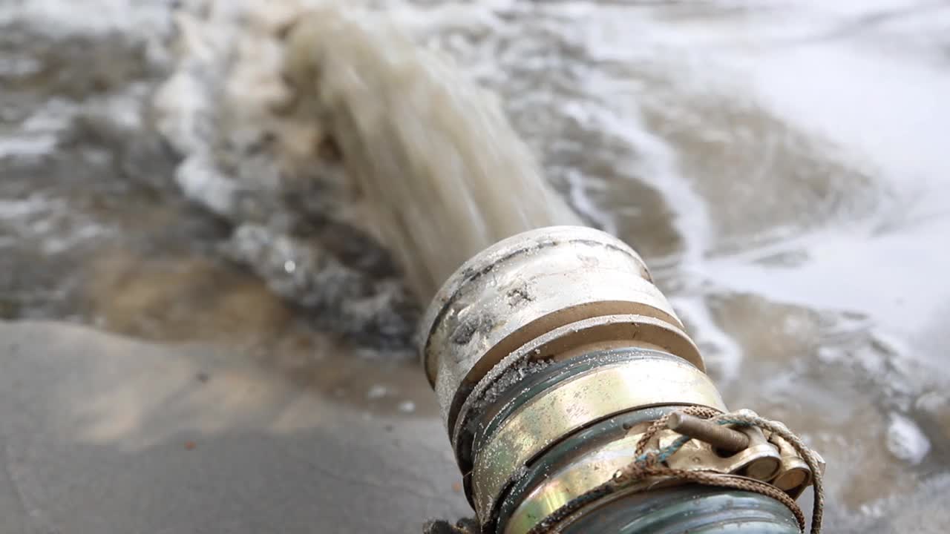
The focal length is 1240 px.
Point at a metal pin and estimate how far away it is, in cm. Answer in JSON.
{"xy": [708, 432], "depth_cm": 53.4}
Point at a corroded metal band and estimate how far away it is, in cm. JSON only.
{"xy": [529, 300], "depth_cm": 62.5}
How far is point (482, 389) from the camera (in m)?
0.61
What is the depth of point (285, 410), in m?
0.82
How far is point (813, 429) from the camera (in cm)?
81.5
